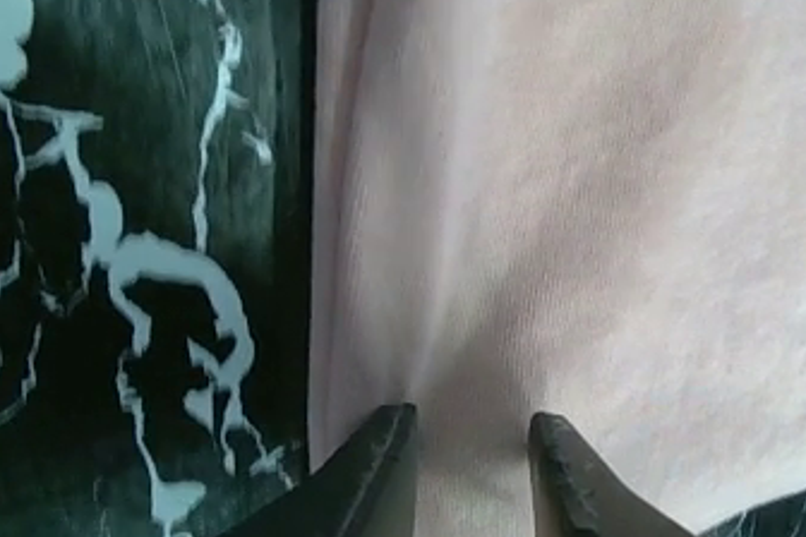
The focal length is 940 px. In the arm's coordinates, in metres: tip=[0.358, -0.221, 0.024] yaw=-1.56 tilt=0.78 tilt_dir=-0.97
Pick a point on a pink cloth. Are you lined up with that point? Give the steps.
Pink cloth: pixel (725, 39)
Spot straight below the gripper: (462, 434)
Error right in the picture ≈ 0.051 m
Error up in the picture ≈ 0.057 m
Picture right, in the arm's axes = (cos(yaw), sin(yaw)) = (cos(-1.56), sin(-1.56)) = (0.011, -1.000)
Picture up, in the arm's axes = (-sin(yaw), cos(yaw)) = (1.000, 0.011)
Move = error right × picture right + error up × picture up = 0.051 × (0.011, -1.000) + 0.057 × (1.000, 0.011) = (0.058, -0.050) m
New position = tip + move = (0.358, -0.221) + (0.058, -0.050) = (0.416, -0.271) m
Length of the move = √(0.058² + (-0.050)²) = 0.077 m
Lined up (within 0.02 m)? 0.077 ≥ 0.02, so no
